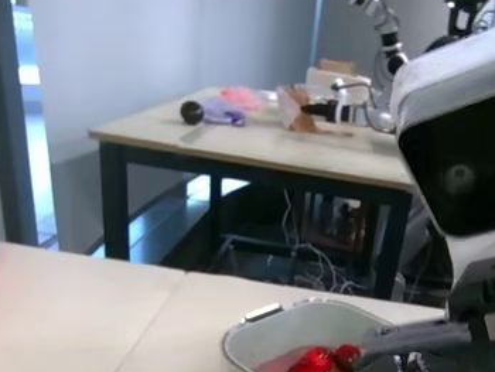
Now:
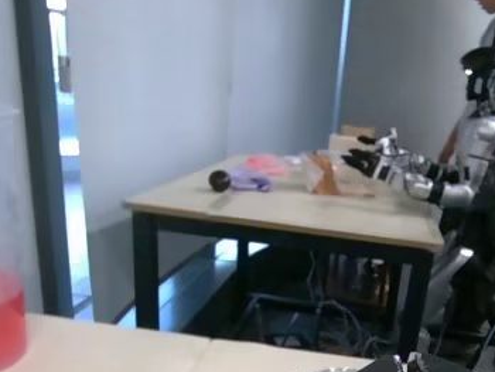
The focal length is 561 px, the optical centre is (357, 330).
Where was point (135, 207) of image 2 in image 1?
[102, 137]
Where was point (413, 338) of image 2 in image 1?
[389, 283]
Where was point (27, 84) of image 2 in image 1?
out of view
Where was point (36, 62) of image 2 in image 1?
out of view
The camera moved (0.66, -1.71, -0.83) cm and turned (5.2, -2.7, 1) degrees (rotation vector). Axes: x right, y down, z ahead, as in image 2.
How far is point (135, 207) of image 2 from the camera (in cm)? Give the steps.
In image 1: (102, 137)
Lens distortion: small
Corrected for the turn = (102, 137) rotated by (-5.2, 2.7, -1) degrees = (137, 200)
Shift in y = 200 - 207 = -7 px, too small to triangulate
Depth ≈ 133.9 cm
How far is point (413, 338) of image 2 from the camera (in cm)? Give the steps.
In image 1: (389, 283)
Lens distortion: small
Corrected for the turn = (389, 283) rotated by (-5.2, 2.7, -1) degrees = (415, 333)
Shift in y = 333 - 338 = -5 px, too small to triangulate
Depth ≈ 145.1 cm
